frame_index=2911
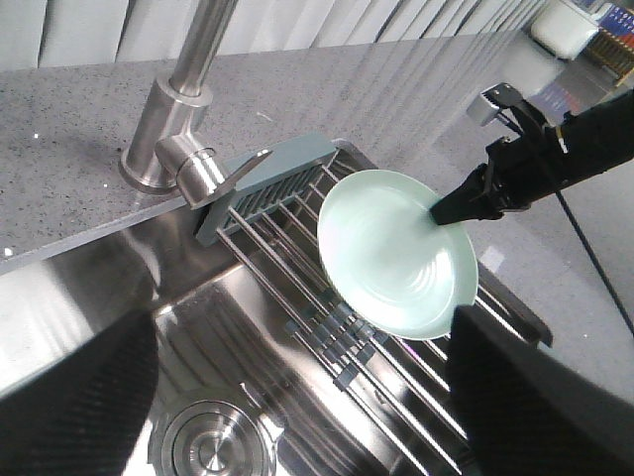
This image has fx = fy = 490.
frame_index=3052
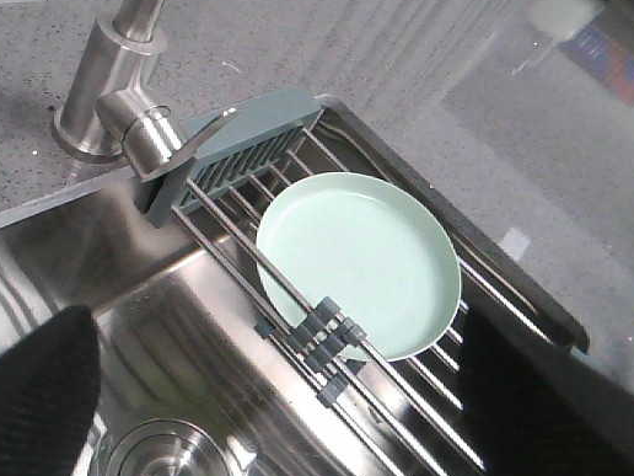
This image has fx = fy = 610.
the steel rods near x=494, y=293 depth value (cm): 59
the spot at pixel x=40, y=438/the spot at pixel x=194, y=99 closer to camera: spot at pixel x=40, y=438
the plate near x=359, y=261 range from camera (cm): 56
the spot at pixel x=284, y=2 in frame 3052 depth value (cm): 73
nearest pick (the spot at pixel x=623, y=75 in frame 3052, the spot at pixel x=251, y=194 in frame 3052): spot at pixel x=251, y=194 in frame 3052
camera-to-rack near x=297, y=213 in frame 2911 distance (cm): 59
